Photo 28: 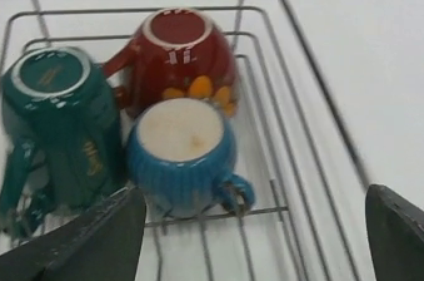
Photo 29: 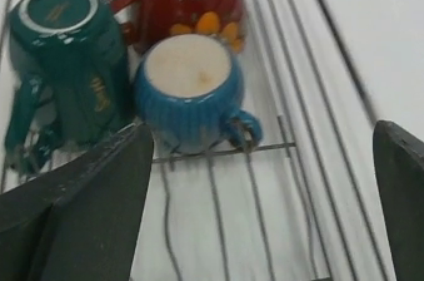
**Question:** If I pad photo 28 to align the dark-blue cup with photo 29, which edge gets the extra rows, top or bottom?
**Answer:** bottom

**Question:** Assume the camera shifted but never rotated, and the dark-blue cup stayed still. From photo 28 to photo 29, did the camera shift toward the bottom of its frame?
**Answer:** yes

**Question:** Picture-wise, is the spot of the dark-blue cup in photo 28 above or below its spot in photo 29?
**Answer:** below

